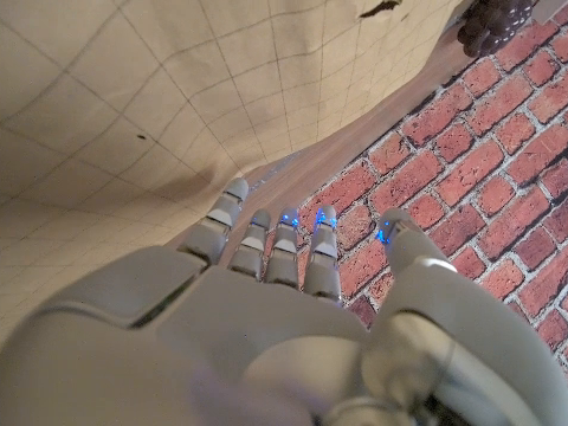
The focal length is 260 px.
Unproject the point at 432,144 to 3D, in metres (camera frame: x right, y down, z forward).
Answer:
(0.331, -0.139, 0.558)

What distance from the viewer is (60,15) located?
3.22 inches

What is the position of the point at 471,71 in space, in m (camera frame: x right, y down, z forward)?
(0.437, -0.303, 0.581)

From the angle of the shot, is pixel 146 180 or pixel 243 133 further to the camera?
pixel 243 133

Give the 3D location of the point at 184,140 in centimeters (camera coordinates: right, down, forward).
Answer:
(-5.6, -3.8, 15.8)

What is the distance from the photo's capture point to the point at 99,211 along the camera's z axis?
0.155m

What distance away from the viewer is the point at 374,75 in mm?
193

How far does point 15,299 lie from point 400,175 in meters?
0.572

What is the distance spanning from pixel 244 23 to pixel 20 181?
0.344ft

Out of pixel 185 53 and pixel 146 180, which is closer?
pixel 185 53

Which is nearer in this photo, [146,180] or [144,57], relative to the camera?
[144,57]

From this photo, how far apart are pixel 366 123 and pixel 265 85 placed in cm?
28.7

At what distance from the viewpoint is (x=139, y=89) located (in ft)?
0.381

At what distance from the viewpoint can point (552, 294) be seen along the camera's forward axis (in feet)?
1.622

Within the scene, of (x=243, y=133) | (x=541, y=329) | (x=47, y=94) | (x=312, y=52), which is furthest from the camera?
(x=541, y=329)

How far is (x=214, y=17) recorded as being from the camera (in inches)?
4.30

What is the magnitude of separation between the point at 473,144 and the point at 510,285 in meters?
0.289

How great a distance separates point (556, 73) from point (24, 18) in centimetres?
90.1

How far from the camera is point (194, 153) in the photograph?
0.571 ft

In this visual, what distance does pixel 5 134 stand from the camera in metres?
0.095

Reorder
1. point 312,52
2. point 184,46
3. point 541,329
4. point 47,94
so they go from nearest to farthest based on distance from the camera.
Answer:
point 47,94 < point 184,46 < point 312,52 < point 541,329

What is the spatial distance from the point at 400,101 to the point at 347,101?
294 mm

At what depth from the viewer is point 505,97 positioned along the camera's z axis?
1.858 feet
